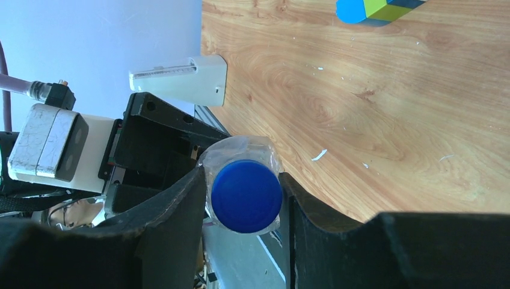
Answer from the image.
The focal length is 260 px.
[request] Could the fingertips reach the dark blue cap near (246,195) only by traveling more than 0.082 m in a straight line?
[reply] no
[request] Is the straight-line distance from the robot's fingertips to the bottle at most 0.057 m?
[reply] yes
